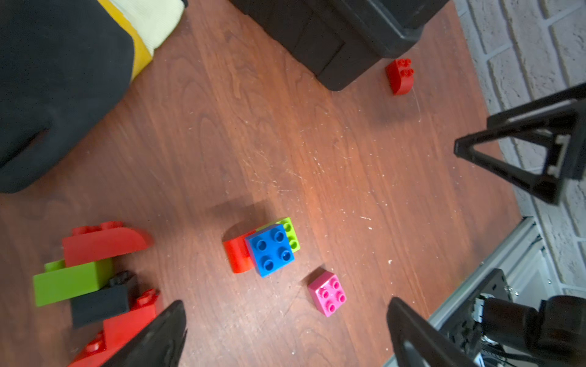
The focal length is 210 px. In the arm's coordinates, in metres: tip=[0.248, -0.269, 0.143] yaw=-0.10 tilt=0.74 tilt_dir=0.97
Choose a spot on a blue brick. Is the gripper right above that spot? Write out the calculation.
Blue brick: pixel (269, 249)
Going straight down, the gripper lands at: (241, 264)
Gap right in the picture ≈ 0.013 m
Gap up in the picture ≈ 0.016 m
Picture right, in the arm's axes = (cos(yaw), sin(yaw)) = (cos(-0.10), sin(-0.10)) = (0.995, -0.100)
Picture up, in the arm's axes = (-sin(yaw), cos(yaw)) = (0.100, 0.995)
Move = gap right × picture right + gap up × picture up = 0.013 × (0.995, -0.100) + 0.016 × (0.100, 0.995) = (0.015, 0.015) m
Goal = tip + move = (0.248, -0.269) + (0.015, 0.015) = (0.263, -0.254) m
Length of the move = √(0.015² + 0.015²) = 0.021 m
Lined up (within 0.02 m)? 0.021 ≥ 0.02, so no
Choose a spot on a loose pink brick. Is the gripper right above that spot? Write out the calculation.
Loose pink brick: pixel (328, 295)
Going straight down, the gripper lands at: (241, 264)
Gap right in the picture ≈ 0.095 m
Gap up in the picture ≈ -0.038 m
Picture right, in the arm's axes = (cos(yaw), sin(yaw)) = (cos(-0.10), sin(-0.10)) = (0.995, -0.100)
Picture up, in the arm's axes = (-sin(yaw), cos(yaw)) = (0.100, 0.995)
Move = gap right × picture right + gap up × picture up = 0.095 × (0.995, -0.100) + (-0.038) × (0.100, 0.995) = (0.091, -0.047) m
Goal = tip + move = (0.248, -0.269) + (0.091, -0.047) = (0.339, -0.316) m
Length of the move = √(0.091² + (-0.047)²) = 0.102 m
Lined up (within 0.02 m)? 0.102 ≥ 0.02, so no
